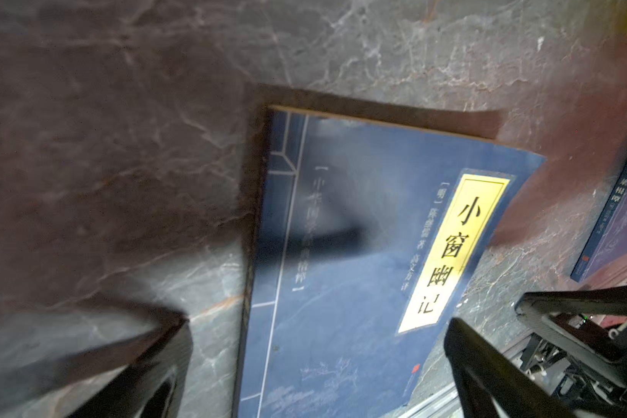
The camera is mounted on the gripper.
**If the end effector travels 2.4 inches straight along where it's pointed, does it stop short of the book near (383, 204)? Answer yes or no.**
No

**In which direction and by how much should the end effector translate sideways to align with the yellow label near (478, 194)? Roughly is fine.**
Right: 3 inches

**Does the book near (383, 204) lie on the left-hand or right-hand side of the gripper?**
Right

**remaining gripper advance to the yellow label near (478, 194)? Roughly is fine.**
2 inches

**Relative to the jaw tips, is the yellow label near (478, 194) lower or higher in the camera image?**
Higher

